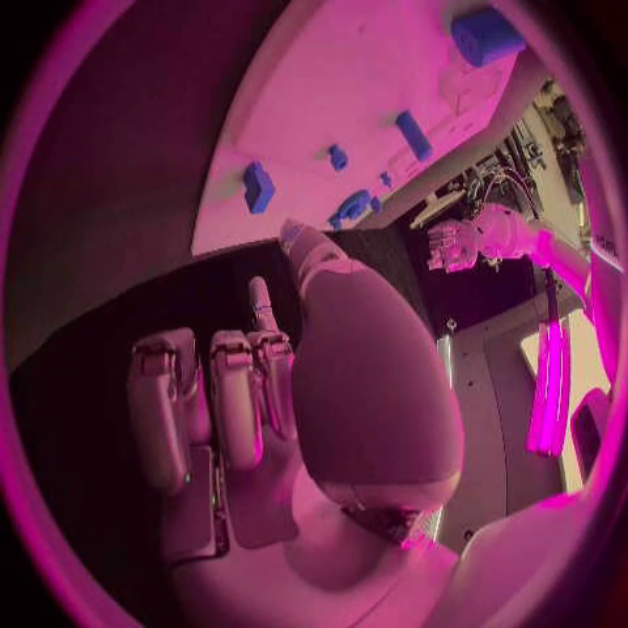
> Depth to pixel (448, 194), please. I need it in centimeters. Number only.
113.2
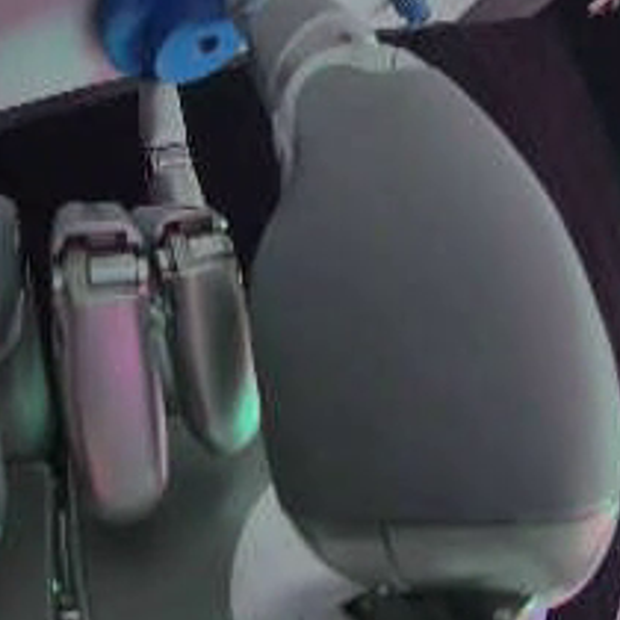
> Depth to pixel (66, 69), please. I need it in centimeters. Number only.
10.9
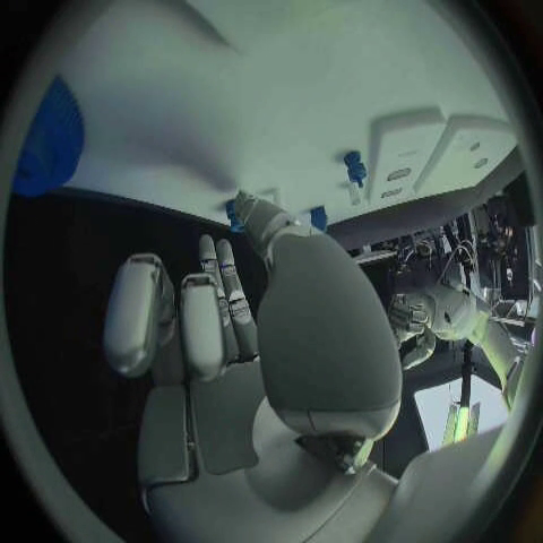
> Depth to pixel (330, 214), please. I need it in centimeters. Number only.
19.8
